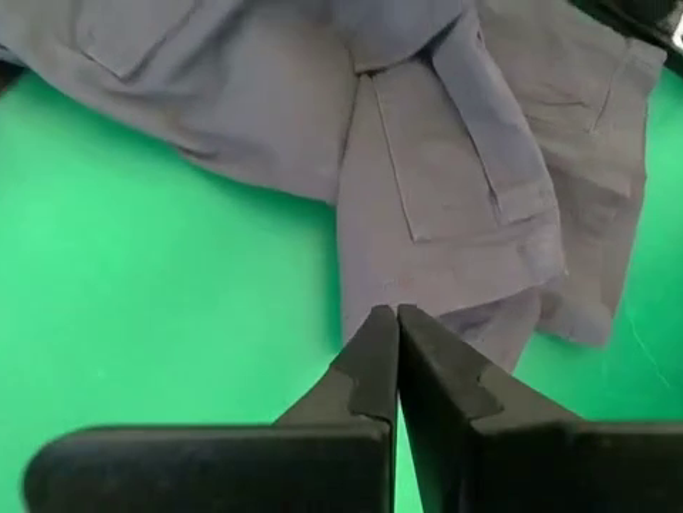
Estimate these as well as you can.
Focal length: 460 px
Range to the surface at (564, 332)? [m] about 0.326 m
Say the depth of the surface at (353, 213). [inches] about 11.1 in
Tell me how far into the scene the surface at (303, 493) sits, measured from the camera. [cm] about 3.5 cm
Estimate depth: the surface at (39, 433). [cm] about 26.2 cm
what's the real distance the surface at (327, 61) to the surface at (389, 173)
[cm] about 9.3 cm
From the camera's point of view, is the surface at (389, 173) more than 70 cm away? nope
